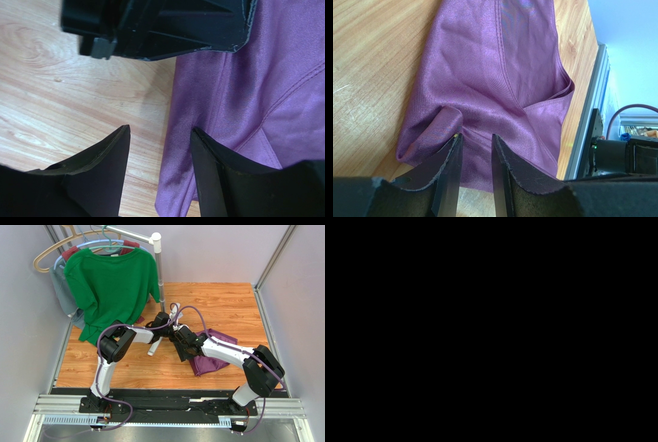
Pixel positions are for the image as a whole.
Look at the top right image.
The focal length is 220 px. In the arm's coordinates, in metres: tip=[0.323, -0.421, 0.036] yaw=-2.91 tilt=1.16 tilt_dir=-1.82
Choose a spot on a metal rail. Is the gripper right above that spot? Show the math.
Metal rail: pixel (585, 115)
Going straight down, the gripper lands at: (453, 138)
Gap right in the image ≈ 0.352 m
Gap up in the image ≈ 0.036 m
Image right, in the arm's axes = (cos(yaw), sin(yaw)) = (cos(-2.91), sin(-2.91)) = (-0.973, -0.230)
Image up, in the arm's axes = (-sin(yaw), cos(yaw)) = (0.230, -0.973)
Move = gap right × image right + gap up × image up = 0.352 × (-0.973, -0.230) + 0.036 × (0.230, -0.973) = (-0.334, -0.116) m
Goal = tip + move = (0.323, -0.421) + (-0.334, -0.116) = (-0.011, -0.537) m
Distance to move = √((-0.334)² + (-0.116)²) = 0.354 m
Lined up (within 0.02 m)? 0.354 ≥ 0.02, so no
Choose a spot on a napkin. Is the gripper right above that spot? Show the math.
Napkin: pixel (486, 75)
Going straight down, the gripper lands at: (453, 138)
Gap right in the image ≈ 0.033 m
Gap up in the image ≈ 0.055 m
Image right, in the arm's axes = (cos(yaw), sin(yaw)) = (cos(-2.91), sin(-2.91)) = (-0.973, -0.230)
Image up, in the arm's axes = (-sin(yaw), cos(yaw)) = (0.230, -0.973)
Move = gap right × image right + gap up × image up = 0.033 × (-0.973, -0.230) + 0.055 × (0.230, -0.973) = (-0.019, -0.061) m
Goal = tip + move = (0.323, -0.421) + (-0.019, -0.061) = (0.304, -0.482) m
Distance to move = √((-0.019)² + (-0.061)²) = 0.064 m
Lined up (within 0.02 m)? 0.064 ≥ 0.02, so no
